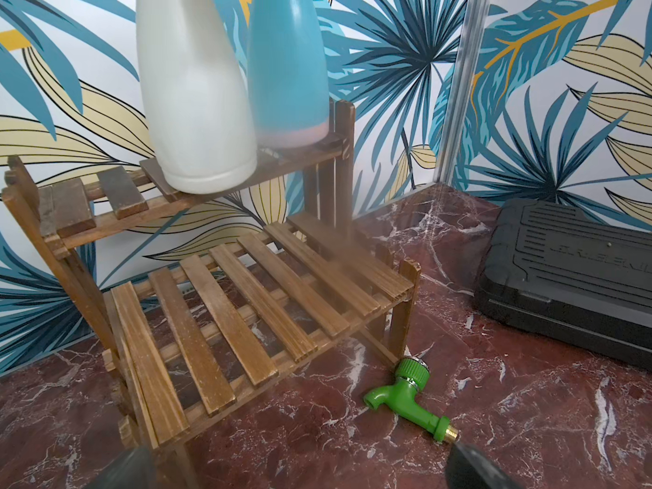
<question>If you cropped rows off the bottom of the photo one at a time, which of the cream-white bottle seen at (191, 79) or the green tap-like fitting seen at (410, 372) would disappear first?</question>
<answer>The green tap-like fitting</answer>
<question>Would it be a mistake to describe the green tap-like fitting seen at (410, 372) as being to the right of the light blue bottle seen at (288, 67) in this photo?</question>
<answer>No</answer>
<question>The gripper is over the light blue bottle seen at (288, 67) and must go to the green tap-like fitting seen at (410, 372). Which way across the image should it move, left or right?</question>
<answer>Right</answer>
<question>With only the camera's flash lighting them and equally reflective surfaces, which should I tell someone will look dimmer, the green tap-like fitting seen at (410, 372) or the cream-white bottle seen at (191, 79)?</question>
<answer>The green tap-like fitting</answer>
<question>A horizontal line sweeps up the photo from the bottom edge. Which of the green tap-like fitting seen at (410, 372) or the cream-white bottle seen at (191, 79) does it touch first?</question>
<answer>The green tap-like fitting</answer>
